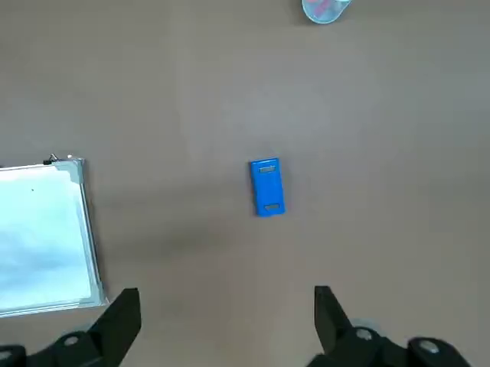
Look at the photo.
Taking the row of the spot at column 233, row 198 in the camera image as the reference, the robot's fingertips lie below it.
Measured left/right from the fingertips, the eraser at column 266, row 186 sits 4.5 cm to the right.
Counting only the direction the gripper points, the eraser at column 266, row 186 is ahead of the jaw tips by 41.0 cm.
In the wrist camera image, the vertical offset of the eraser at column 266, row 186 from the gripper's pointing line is 0.3 cm up.
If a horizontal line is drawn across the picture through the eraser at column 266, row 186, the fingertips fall below it.
